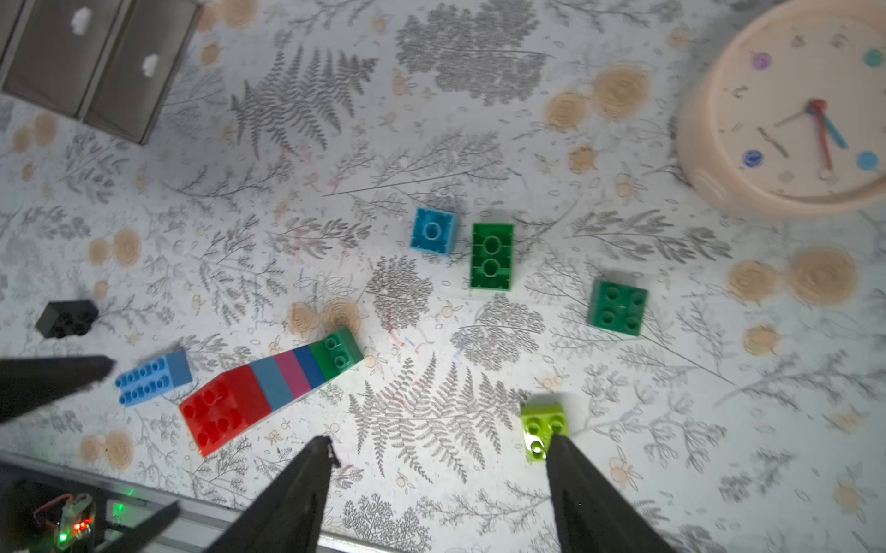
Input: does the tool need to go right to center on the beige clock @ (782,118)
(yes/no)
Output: Yes
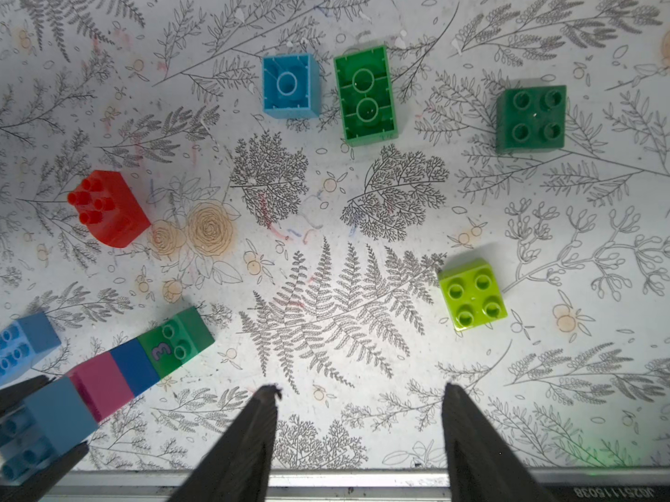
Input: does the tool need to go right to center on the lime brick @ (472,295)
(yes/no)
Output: Yes
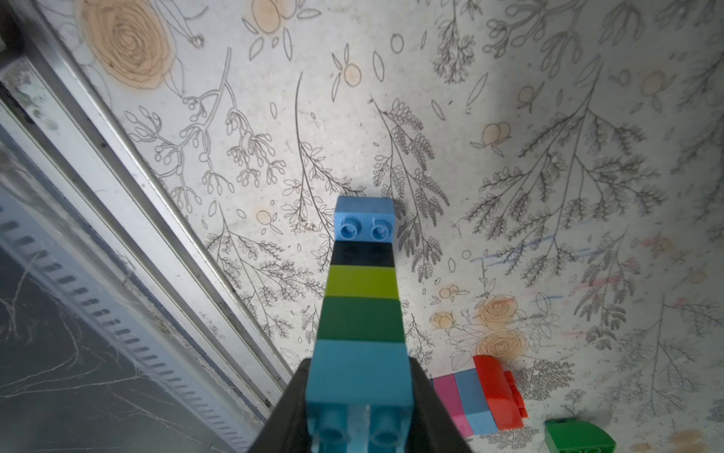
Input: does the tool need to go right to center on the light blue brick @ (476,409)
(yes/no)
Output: Yes
